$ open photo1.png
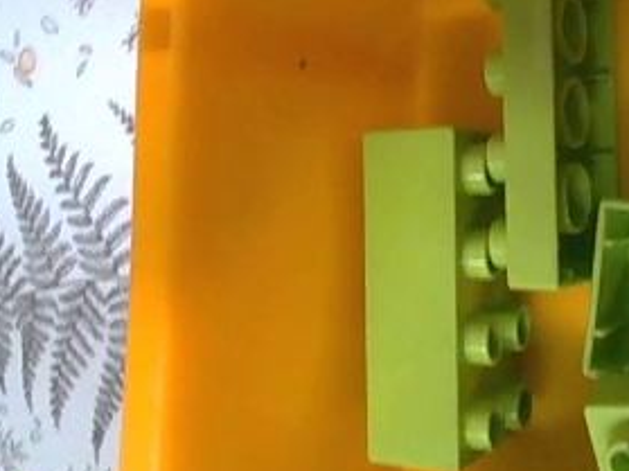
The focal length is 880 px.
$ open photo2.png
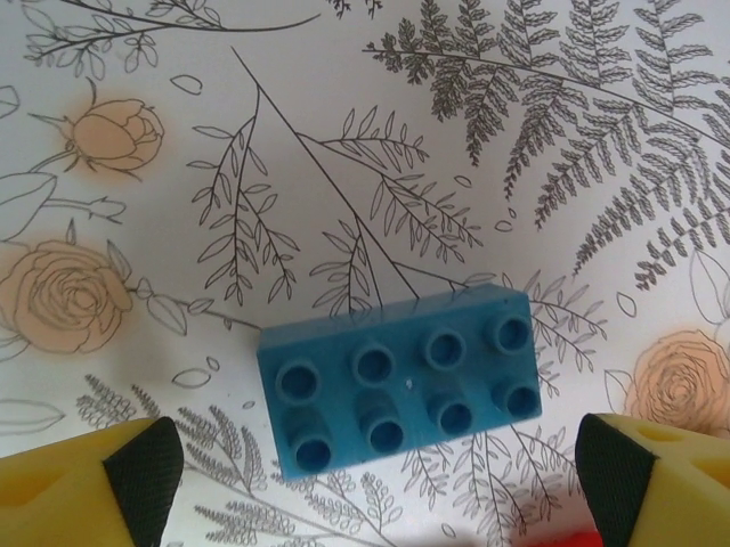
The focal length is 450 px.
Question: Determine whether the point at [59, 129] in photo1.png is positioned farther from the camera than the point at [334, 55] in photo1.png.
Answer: yes

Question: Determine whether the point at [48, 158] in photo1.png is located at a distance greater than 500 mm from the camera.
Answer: no

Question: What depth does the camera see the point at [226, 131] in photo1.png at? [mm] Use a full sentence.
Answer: Seen from the camera, the point at [226, 131] in photo1.png lies at a depth of 143 mm.

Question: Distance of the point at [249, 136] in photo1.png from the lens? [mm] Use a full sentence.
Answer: The z-distance from the camera to the point at [249, 136] in photo1.png is 148 mm.

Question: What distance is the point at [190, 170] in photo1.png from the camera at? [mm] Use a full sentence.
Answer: The point at [190, 170] in photo1.png sits 137 mm from the camera.

